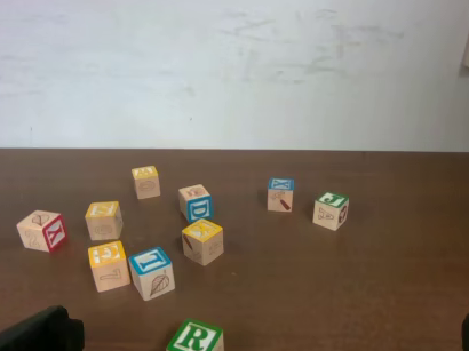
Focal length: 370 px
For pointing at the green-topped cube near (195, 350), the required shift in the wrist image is down.
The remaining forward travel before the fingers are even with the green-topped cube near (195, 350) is 111 mm.
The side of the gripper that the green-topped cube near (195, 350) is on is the left.
